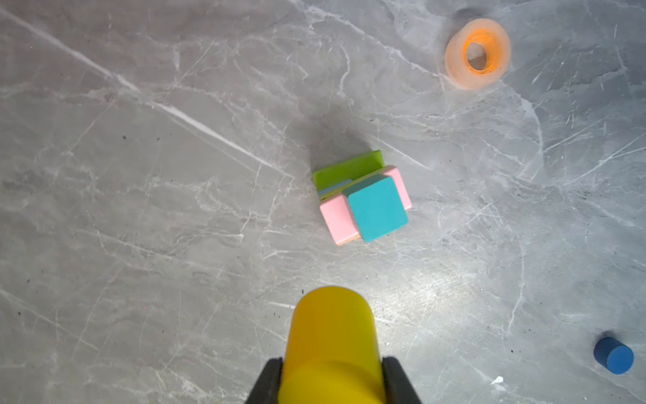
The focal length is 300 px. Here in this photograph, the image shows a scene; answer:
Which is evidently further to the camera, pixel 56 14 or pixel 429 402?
pixel 429 402

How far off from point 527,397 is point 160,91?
464mm

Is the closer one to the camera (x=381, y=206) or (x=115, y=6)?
(x=381, y=206)

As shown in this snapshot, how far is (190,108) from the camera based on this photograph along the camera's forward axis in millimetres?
271

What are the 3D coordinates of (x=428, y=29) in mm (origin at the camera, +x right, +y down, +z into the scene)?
(95, -146, 272)

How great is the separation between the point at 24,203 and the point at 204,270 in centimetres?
16.2

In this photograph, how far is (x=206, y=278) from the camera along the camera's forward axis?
29.0 cm

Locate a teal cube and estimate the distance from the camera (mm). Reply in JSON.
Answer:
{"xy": [376, 208], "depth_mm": 181}

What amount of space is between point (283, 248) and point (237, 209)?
0.180 ft

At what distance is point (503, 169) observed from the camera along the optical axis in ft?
0.953

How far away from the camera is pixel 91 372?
296 mm

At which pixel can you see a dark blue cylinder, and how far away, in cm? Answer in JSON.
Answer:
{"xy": [613, 355], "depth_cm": 30.4}

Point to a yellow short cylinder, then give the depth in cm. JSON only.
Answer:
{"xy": [332, 373], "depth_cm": 8.0}

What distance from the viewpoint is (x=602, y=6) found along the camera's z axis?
10.87 inches

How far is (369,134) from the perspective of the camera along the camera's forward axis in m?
0.281

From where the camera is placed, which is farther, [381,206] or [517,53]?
[517,53]

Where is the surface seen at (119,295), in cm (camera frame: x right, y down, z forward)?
(-18.8, 8.1, 28.9)

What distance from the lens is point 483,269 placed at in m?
0.302

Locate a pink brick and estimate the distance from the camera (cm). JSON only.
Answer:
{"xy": [337, 217], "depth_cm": 21.2}

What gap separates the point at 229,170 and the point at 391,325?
0.211m

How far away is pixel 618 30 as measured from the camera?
27.9 cm
